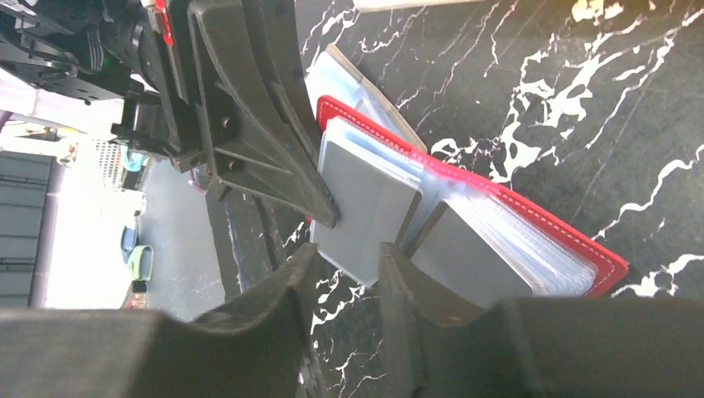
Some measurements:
(1) camera to the point at (x=560, y=38) longer than camera to the point at (x=46, y=225)? Return a boolean.
Solution: False
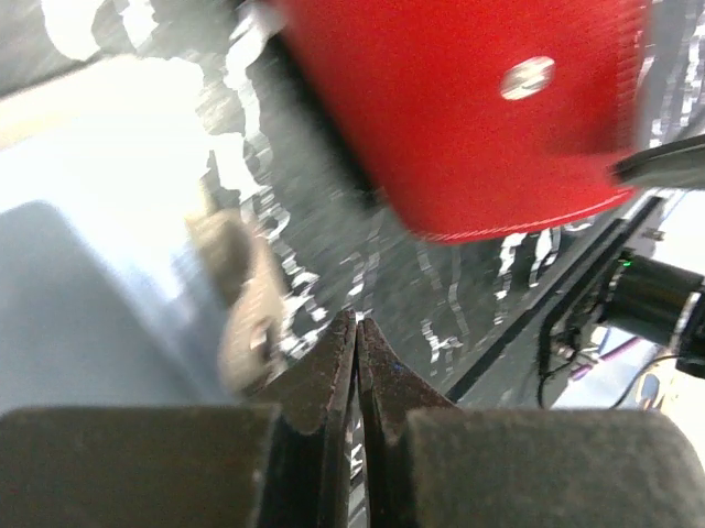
(2) camera to the point at (x=563, y=387) longer than camera to the point at (x=85, y=353)? Return a boolean.
Solution: True
